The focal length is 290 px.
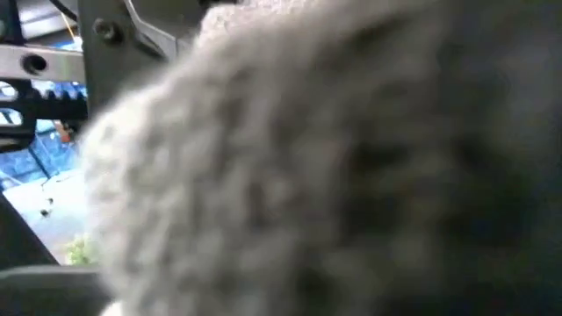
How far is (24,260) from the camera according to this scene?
1.49 meters

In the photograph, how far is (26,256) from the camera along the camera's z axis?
1495 millimetres

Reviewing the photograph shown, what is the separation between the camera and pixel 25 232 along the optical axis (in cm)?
146.8

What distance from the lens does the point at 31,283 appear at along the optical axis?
1.40 inches

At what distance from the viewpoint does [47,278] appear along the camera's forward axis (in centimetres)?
3.6

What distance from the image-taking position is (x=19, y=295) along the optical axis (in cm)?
3.6

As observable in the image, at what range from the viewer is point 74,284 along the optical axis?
0.04 metres

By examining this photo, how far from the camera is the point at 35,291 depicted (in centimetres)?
3.6

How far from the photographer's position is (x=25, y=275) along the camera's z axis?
0.115 feet
